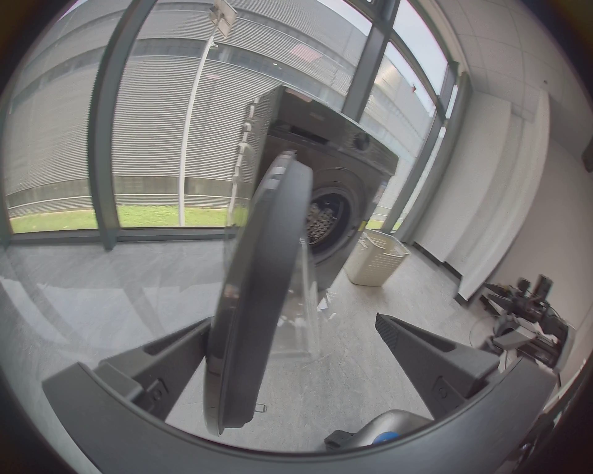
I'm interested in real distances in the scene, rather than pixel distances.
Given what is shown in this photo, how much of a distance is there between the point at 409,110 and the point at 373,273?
1629 millimetres

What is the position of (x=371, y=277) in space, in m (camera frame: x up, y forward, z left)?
(-0.296, 1.067, -0.543)

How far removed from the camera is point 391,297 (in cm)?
107.8

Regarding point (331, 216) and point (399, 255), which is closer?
point (331, 216)

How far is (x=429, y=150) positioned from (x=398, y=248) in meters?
1.625

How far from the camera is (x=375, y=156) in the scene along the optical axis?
0.489m

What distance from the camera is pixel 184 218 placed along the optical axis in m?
0.920

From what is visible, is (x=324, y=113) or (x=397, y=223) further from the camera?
(x=397, y=223)

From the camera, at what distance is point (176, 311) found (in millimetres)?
556

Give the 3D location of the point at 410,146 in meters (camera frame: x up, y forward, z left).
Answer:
(1.023, 1.435, -1.296)

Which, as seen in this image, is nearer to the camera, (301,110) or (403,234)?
(301,110)

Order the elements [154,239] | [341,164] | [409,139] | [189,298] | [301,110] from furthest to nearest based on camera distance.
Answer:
[409,139] > [154,239] > [189,298] > [341,164] > [301,110]

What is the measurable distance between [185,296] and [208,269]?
0.212 m

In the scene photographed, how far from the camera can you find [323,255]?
2.348 feet

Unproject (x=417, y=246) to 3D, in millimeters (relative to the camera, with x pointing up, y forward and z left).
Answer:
(-162, 2181, -1941)

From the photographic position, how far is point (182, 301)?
0.607 metres

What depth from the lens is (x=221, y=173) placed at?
88.8 cm

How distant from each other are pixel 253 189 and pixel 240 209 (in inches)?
5.04

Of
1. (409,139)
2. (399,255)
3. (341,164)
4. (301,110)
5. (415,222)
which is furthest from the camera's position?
(415,222)

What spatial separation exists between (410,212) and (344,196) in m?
2.096

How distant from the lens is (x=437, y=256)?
189.8 cm

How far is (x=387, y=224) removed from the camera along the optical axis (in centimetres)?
209.6

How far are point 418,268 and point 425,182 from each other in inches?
47.20
